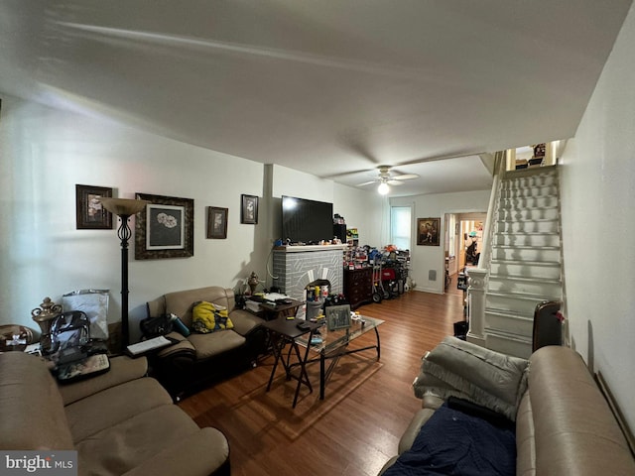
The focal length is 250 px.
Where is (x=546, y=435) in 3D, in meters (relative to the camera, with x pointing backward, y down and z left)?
(-0.92, 0.73, -0.84)

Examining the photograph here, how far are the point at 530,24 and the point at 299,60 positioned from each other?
117 cm

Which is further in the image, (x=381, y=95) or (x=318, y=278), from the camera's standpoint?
(x=318, y=278)

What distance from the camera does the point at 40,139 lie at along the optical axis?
2109 millimetres

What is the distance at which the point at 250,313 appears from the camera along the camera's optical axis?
319cm

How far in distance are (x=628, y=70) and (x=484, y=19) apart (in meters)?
0.70

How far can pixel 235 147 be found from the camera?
3.11 meters

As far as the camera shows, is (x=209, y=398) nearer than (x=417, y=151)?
Yes

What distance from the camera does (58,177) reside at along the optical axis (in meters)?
2.18

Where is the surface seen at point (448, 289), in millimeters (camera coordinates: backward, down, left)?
(-6895, 1413, -3635)

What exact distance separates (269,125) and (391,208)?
5613mm

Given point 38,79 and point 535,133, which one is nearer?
point 38,79

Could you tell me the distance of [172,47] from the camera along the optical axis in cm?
140

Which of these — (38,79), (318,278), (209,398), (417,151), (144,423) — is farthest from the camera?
(318,278)

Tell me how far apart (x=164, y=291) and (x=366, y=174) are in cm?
355

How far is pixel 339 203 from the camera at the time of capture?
18.4 ft

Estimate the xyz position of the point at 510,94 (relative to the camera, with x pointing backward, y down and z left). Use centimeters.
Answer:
(-184, -106, -142)

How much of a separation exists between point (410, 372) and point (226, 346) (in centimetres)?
201

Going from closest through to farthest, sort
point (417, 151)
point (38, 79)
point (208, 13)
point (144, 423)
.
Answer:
1. point (208, 13)
2. point (144, 423)
3. point (38, 79)
4. point (417, 151)

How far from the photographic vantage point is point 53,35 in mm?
1324

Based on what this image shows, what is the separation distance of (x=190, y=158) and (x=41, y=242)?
158 cm

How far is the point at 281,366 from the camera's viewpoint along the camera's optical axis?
290 cm

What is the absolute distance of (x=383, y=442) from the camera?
6.05ft
